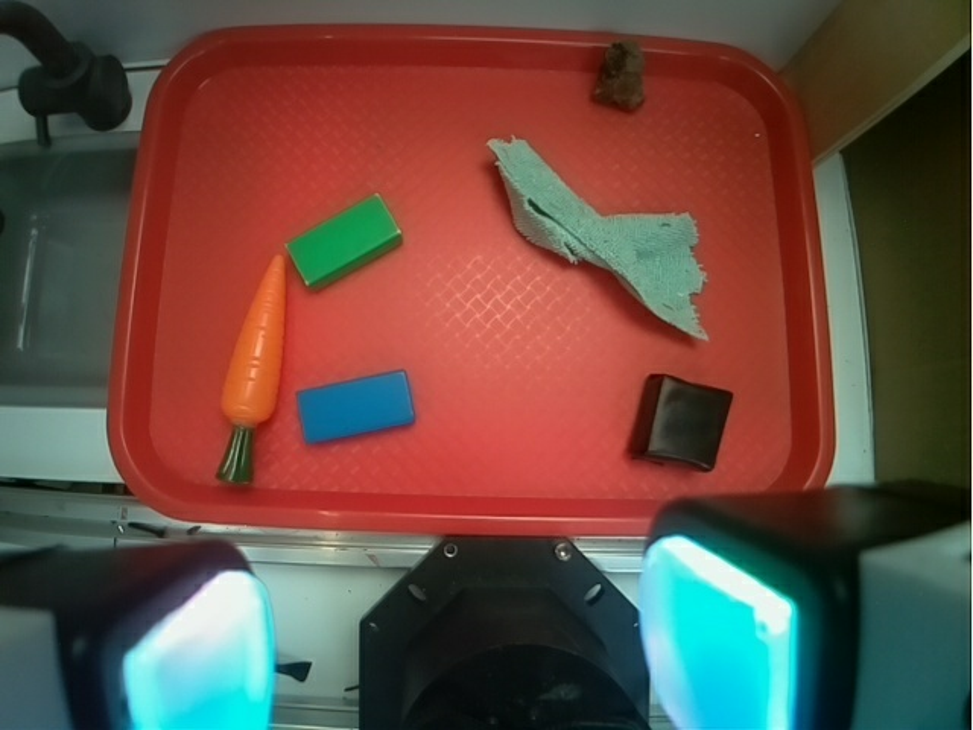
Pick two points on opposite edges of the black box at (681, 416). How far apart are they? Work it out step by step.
Actual span ≈ 4.2 cm
Opposite edges: (670, 462), (690, 384)
Span in pixels = √((690 - 670)² + (462 - 384)²) = 81 px
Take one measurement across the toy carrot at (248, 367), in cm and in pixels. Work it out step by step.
Actual span ≈ 2.6 cm
Opposite edges: (229, 365), (279, 372)
Span in pixels = √((279 - 229)² + (372 - 365)²) = 50 px
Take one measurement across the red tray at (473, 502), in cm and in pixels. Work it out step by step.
Actual span ≈ 39.0 cm
Opposite edges: (124, 275), (823, 285)
Span in pixels = √((823 - 124)² + (285 - 275)²) = 699 px
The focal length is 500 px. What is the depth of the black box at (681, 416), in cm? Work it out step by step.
Distance from the camera = focal length · actual span / span in pixels = 500 · 4.2 / 81 = 25.9 cm
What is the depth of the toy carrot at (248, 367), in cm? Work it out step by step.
Distance from the camera = focal length · actual span / span in pixels = 500 · 2.6 / 50 = 26.0 cm
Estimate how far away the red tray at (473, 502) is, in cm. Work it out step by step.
Distance from the camera = focal length · actual span / span in pixels = 500 · 39.0 / 699 = 27.9 cm
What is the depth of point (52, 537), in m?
0.27
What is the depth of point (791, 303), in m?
0.28
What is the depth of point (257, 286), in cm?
28.0
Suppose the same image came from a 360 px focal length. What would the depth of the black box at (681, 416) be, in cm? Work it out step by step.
Distance from the camera = focal length · actual span / span in pixels = 360 · 4.2 / 81 = 18.7 cm
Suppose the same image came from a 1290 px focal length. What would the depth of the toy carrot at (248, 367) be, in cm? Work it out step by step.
Distance from the camera = focal length · actual span / span in pixels = 1290 · 2.6 / 50 = 67.1 cm
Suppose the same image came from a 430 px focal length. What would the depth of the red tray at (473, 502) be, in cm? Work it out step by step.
Distance from the camera = focal length · actual span / span in pixels = 430 · 39.0 / 699 = 24.0 cm
